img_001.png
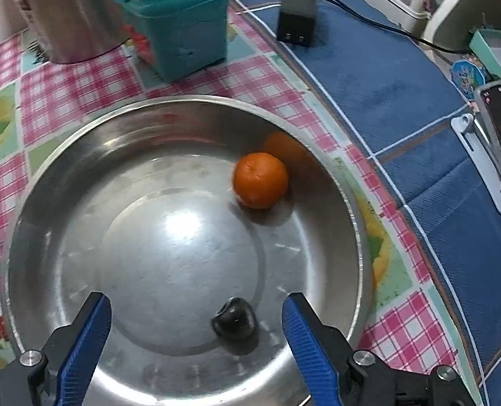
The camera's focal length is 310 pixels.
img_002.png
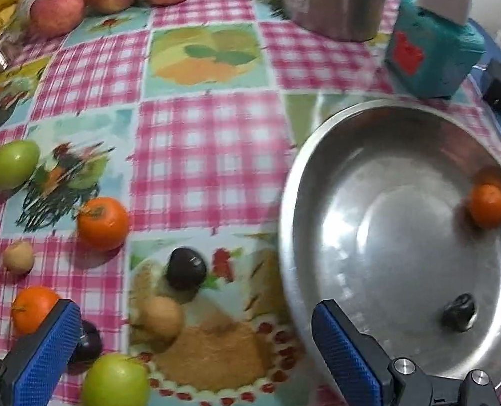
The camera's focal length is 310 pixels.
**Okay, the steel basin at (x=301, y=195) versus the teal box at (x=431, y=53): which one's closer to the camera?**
steel basin

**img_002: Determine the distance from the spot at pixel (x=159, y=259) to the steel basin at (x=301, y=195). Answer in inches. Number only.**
4.0

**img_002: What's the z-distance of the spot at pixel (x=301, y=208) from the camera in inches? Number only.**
7.3

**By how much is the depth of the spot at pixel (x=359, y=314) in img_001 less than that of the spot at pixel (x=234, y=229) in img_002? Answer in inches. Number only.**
1.9

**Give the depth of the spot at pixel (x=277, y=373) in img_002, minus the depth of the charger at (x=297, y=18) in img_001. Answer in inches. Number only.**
-3.7

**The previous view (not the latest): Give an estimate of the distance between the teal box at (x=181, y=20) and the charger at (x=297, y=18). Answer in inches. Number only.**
4.9

